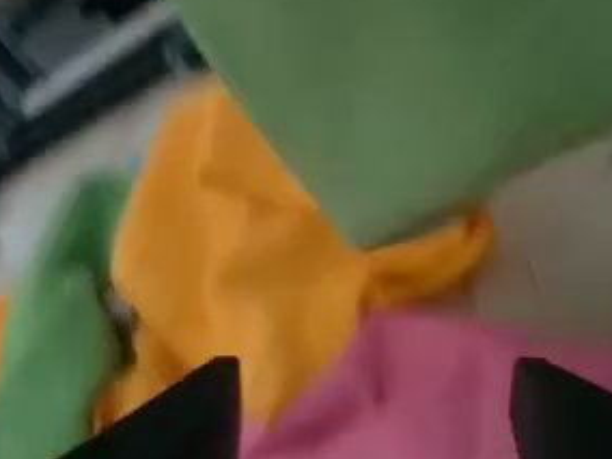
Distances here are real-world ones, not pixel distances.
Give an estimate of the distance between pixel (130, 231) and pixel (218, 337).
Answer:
3.7 in
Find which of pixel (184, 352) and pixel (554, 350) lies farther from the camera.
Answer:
pixel (184, 352)
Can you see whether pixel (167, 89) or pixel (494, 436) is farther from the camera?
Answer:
pixel (167, 89)
